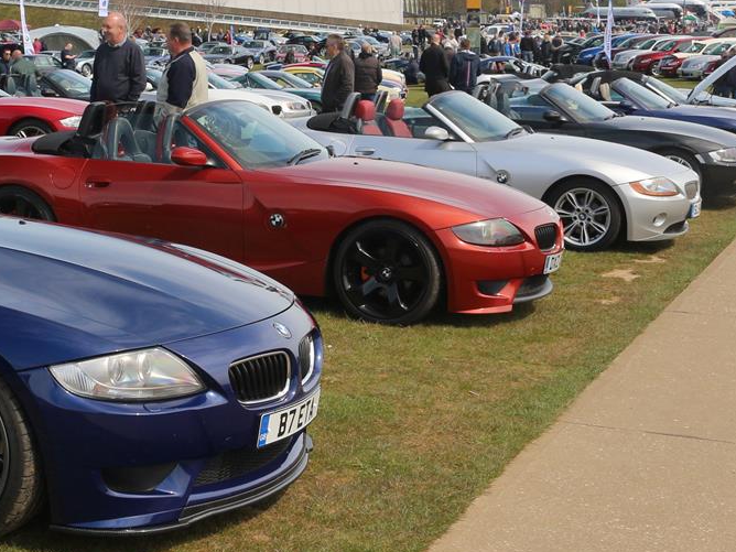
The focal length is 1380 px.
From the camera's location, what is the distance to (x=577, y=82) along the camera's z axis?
19.1m

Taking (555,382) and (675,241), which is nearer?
(555,382)

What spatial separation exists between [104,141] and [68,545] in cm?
485

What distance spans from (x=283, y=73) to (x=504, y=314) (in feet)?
98.6

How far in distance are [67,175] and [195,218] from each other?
1028 mm

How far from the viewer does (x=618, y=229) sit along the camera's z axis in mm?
11845

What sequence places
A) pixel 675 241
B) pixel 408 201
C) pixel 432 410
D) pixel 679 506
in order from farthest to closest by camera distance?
pixel 675 241, pixel 408 201, pixel 432 410, pixel 679 506

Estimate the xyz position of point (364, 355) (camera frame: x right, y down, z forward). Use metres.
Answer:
(-0.03, 0.44, 7.68)

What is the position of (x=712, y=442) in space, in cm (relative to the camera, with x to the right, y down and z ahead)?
(149, 72, 631)

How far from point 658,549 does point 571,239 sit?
707 cm

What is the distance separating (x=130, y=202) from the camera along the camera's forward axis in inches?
349

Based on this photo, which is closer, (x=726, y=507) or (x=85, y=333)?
(x=85, y=333)

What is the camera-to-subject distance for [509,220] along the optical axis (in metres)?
8.55

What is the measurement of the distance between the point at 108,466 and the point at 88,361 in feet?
1.11

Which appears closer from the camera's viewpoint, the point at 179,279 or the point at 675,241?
the point at 179,279

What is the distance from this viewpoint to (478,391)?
7.04 metres

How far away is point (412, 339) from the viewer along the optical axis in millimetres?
8100

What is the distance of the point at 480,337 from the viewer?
8.29m

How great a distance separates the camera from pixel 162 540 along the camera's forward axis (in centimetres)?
478

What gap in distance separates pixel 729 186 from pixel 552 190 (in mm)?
3661

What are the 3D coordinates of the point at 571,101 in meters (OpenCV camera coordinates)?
(2.11, -1.84, 14.80)

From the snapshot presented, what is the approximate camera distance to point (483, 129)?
1207cm

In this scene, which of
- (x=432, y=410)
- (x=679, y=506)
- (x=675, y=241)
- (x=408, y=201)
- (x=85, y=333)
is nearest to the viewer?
(x=85, y=333)
